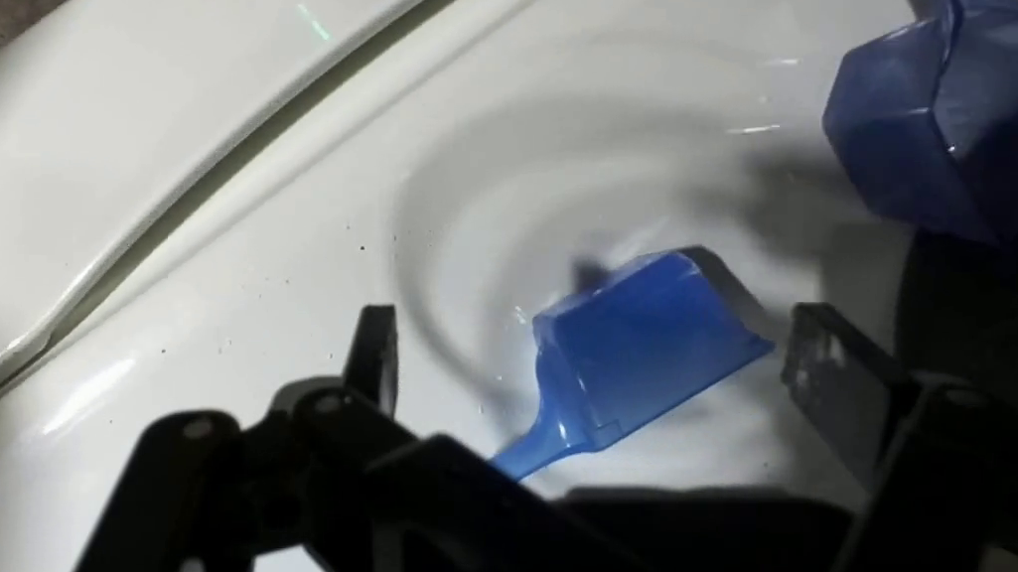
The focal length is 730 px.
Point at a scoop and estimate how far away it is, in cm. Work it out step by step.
Position in the image: (641, 339)
Edges: (569, 296), (644, 423)
Apparent size = sqrt((644 - 569)^2 + (423 - 296)^2) = 147 px
Real size ≈ 5.2 cm
Depth = focal length * real size / apparent size = 730 * 5.2 / 147 = 25.8 cm
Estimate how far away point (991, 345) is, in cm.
31.7
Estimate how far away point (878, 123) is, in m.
0.279
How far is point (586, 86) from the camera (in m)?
0.297
